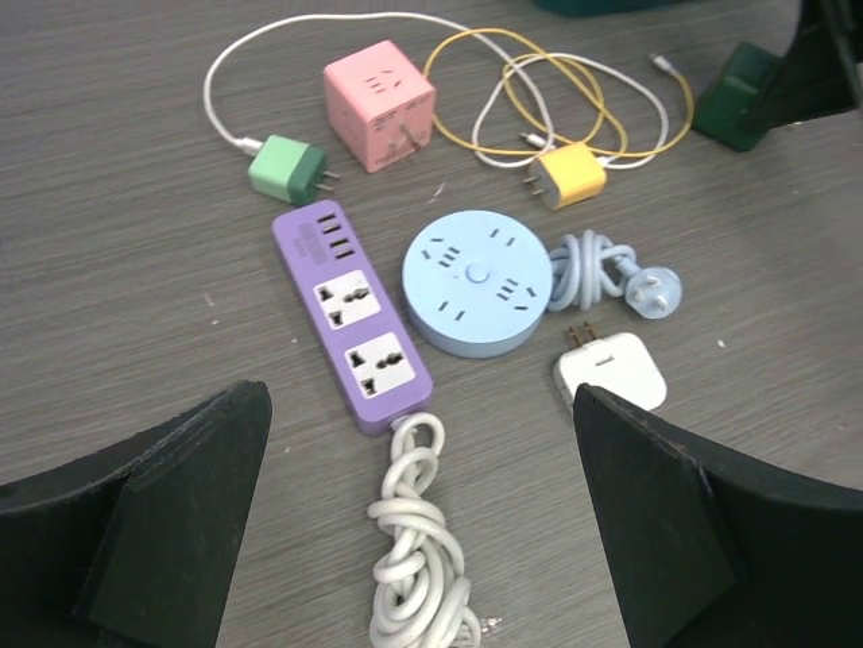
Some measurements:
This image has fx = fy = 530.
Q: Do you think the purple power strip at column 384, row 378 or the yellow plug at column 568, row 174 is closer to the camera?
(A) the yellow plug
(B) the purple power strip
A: (B)
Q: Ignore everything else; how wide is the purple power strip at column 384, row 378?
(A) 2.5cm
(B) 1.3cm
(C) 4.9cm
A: (C)
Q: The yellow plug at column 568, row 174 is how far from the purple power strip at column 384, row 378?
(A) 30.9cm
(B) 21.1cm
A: (B)
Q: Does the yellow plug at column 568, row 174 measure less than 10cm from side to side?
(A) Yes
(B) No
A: (A)
